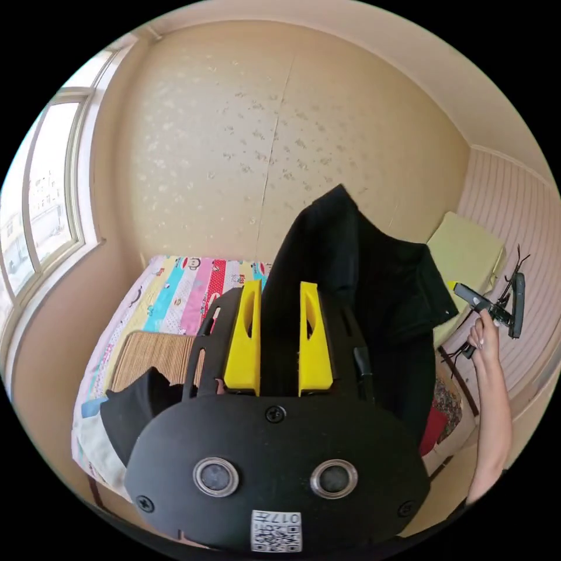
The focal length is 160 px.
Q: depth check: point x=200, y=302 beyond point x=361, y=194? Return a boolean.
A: False
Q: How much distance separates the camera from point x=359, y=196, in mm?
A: 1253 millimetres.
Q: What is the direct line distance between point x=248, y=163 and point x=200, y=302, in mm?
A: That's roughly 1046 millimetres.
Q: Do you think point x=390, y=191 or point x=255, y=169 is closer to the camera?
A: That's point x=255, y=169.
